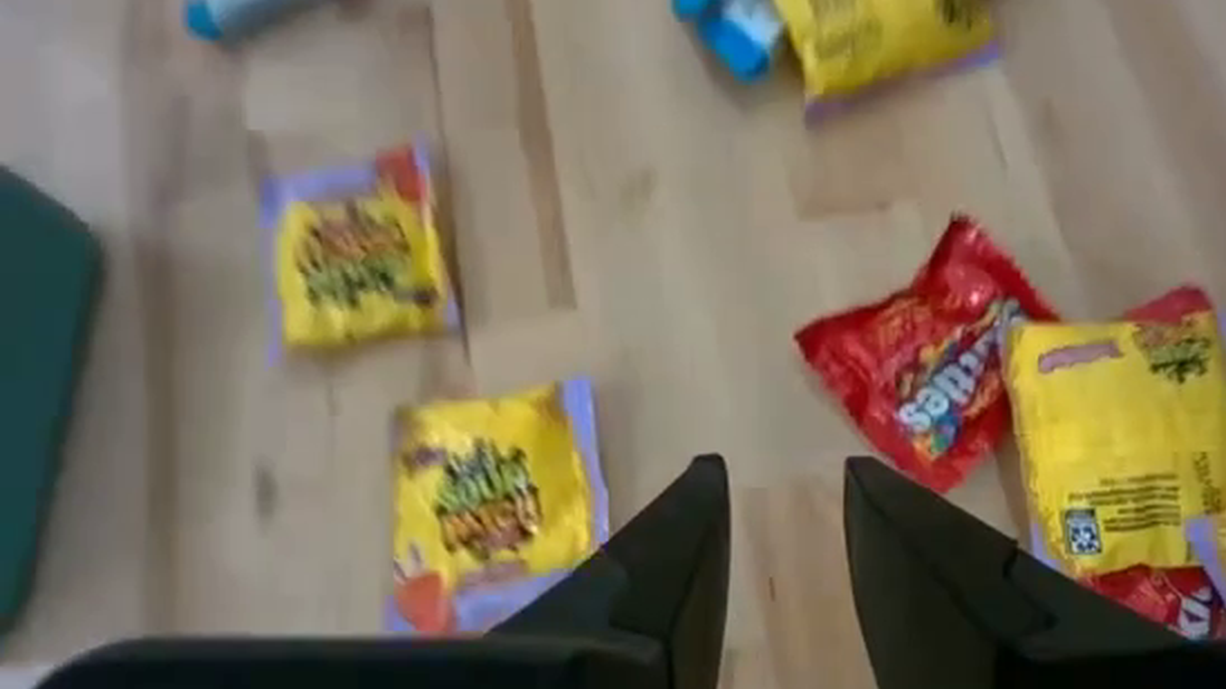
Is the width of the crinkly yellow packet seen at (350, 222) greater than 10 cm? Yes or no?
No.
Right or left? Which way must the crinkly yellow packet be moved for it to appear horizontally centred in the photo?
Right.
